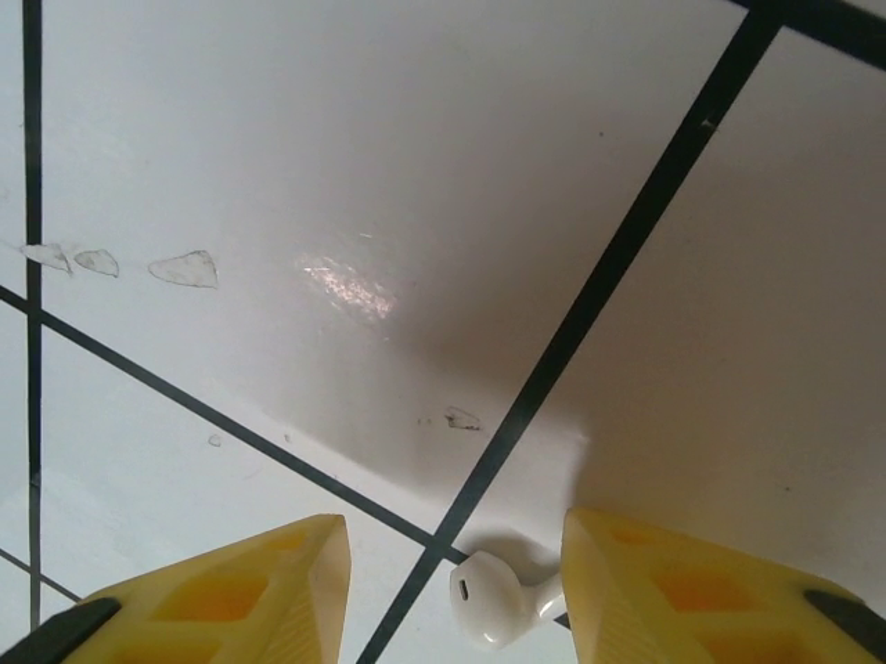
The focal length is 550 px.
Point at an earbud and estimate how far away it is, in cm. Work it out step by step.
Pixel: (496, 609)
Edges: (482, 553), (526, 631)
Span in the image = sqrt((526 - 482)^2 + (631 - 553)^2) = 90 px
Physical span: about 1.7 cm
Depth = focal length * physical span / span in the image = 550 * 1.7 / 90 = 10.4 cm
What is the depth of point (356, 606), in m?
0.12
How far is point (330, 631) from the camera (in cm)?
8.1
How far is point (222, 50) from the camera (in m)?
0.08
